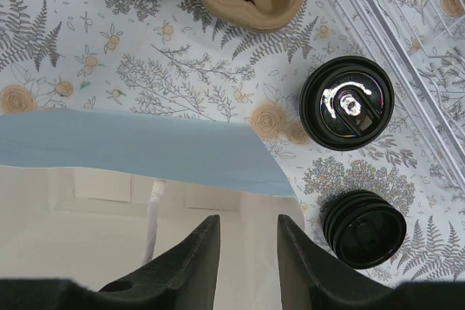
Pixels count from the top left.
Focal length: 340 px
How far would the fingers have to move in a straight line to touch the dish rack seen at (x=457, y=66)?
404 millimetres.
